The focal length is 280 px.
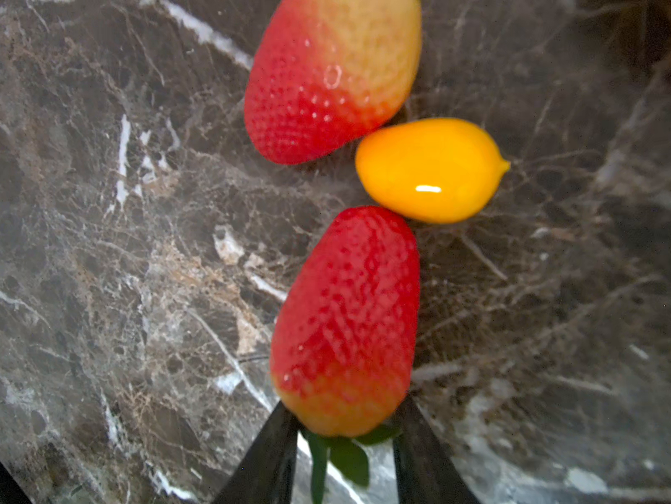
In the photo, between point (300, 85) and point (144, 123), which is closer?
point (300, 85)

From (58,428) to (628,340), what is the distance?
11.35 inches

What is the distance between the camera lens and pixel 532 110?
0.075 meters

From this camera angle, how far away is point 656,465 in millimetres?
72

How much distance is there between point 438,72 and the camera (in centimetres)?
8.4

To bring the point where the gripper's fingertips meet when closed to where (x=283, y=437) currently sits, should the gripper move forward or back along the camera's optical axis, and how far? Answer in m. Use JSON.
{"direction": "back", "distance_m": 0.019}

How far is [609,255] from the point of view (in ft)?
0.235

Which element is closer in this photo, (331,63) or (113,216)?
(331,63)

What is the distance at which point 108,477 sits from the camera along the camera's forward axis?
169 millimetres

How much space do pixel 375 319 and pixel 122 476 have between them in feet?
0.621

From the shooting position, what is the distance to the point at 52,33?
152 mm

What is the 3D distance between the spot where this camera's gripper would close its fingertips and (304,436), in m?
0.018

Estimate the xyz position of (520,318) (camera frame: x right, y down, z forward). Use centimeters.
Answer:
(5.4, 1.8, 8.1)

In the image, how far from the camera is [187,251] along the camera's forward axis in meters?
0.129

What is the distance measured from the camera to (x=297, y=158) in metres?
0.091

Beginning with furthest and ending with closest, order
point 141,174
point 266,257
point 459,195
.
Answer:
point 141,174, point 266,257, point 459,195

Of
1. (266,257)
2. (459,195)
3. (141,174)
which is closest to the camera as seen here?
(459,195)

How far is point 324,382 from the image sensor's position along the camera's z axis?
0.069m

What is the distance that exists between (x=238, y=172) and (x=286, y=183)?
0.90 inches

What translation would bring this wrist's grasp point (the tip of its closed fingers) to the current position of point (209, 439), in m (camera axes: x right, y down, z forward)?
(-0.061, 0.032, 0.039)

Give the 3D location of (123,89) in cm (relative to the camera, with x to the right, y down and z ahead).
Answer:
(-9.9, -7.2, 13.6)

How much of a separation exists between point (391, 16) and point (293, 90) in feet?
0.092

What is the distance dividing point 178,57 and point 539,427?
0.601 ft

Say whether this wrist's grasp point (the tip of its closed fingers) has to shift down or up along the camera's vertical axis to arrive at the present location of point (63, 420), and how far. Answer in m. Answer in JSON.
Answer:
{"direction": "down", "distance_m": 0.048}

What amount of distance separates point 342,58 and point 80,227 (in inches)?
6.66

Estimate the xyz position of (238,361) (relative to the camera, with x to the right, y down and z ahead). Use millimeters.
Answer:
(-41, 44, 123)

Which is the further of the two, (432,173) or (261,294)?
(261,294)
